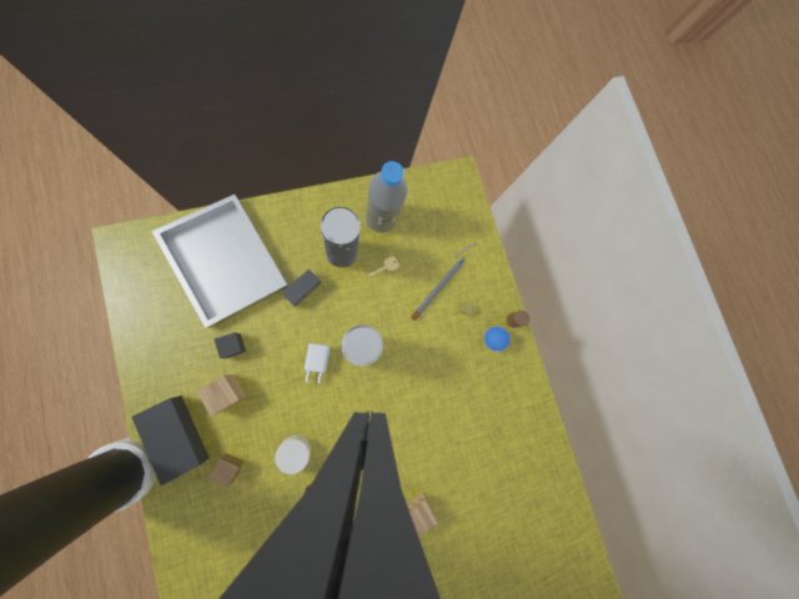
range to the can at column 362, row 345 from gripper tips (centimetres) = 30.0
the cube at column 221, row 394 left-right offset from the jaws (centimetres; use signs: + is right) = -24.2
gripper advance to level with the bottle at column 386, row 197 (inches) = 15.0
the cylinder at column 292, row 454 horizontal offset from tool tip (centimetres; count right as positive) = -14.5
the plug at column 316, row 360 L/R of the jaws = left
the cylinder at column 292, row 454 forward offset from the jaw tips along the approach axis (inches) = 12.8
